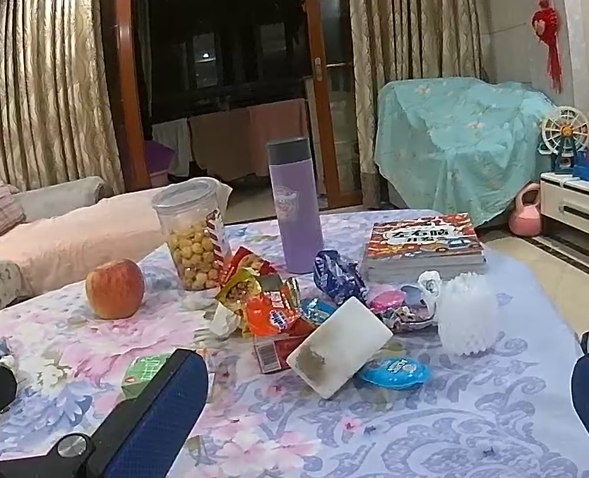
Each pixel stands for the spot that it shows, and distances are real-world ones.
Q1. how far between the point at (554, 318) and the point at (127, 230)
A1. About 1609 mm, straight-line.

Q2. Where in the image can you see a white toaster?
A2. I can't answer that: there isn't a white toaster in the photo.

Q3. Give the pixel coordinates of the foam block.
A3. (340, 353)

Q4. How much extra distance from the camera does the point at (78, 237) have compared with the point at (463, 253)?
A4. About 1169 mm further away.

